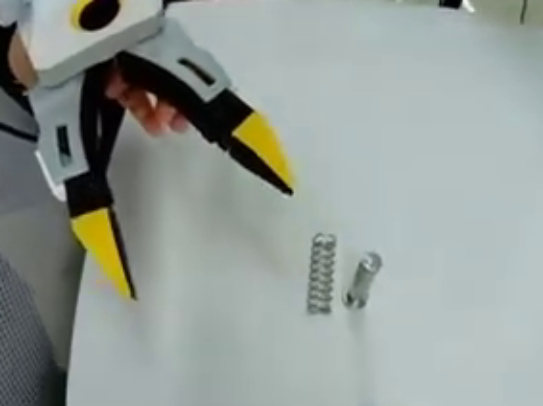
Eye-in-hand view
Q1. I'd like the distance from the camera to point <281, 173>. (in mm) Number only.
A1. 219

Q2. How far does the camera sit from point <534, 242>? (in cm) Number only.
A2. 27.0

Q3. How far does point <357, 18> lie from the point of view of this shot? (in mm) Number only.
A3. 438

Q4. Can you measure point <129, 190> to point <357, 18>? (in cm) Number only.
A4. 32.1

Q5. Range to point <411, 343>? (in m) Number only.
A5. 0.233

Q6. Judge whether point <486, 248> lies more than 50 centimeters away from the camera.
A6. Nope

